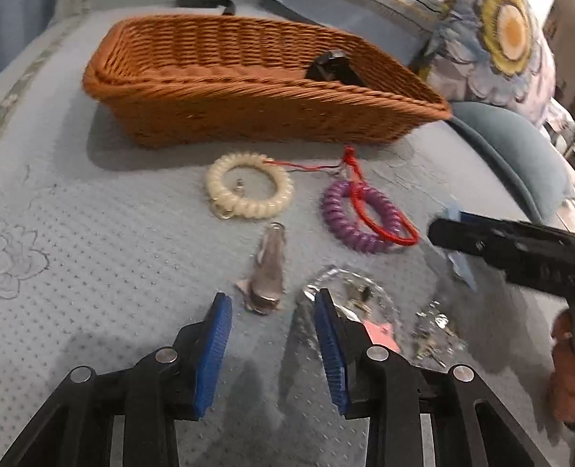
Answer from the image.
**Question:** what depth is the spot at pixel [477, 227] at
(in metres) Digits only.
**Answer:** 0.149

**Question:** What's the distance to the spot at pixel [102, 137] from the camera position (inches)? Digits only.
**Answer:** 7.0

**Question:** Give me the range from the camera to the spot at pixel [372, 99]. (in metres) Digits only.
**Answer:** 0.173

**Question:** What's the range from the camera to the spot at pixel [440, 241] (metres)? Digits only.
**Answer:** 0.169

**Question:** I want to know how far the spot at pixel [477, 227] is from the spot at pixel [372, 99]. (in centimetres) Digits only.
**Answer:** 10.5

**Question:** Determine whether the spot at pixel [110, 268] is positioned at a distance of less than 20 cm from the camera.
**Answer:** yep

